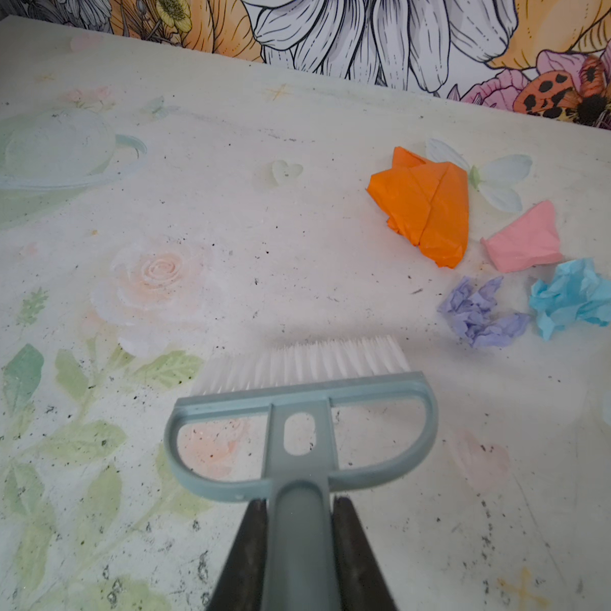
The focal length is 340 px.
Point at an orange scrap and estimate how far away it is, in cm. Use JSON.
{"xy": [420, 192], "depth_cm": 29.3}
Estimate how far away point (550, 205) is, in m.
0.31
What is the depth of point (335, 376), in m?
0.13
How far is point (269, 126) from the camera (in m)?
0.39
